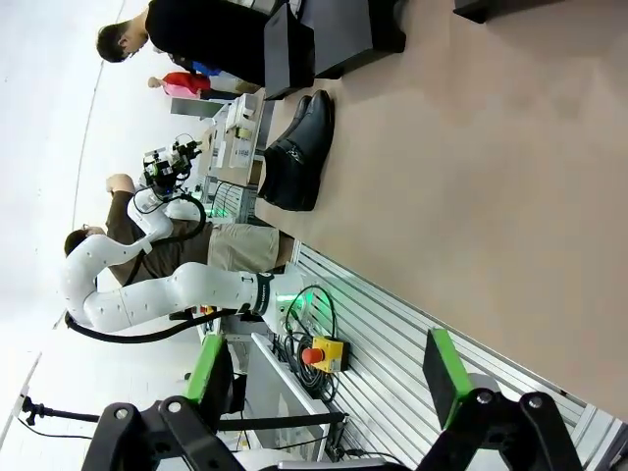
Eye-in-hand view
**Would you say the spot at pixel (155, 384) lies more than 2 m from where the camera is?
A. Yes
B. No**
A

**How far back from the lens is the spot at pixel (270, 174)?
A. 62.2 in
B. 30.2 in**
B

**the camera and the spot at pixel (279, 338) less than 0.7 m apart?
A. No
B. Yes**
A

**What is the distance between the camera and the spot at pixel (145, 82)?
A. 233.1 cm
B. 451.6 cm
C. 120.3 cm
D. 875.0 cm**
B

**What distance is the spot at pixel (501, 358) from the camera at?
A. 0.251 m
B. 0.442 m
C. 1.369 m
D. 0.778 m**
B

